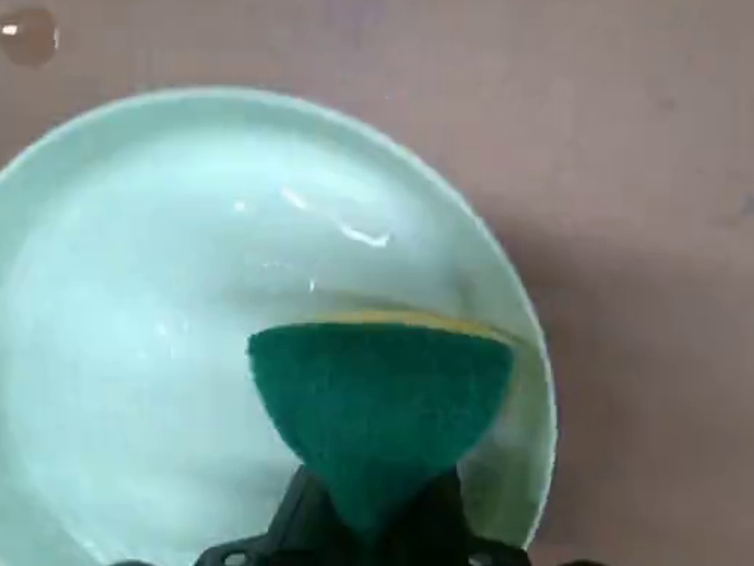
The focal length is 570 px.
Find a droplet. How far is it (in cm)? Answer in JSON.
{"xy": [27, 33], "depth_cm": 16.4}
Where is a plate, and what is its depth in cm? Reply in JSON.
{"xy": [159, 297], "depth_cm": 17.3}
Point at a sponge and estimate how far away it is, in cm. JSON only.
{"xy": [380, 392], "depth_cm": 12.7}
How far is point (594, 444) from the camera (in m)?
0.174
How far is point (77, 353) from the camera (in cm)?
17.8
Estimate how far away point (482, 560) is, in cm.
10.3
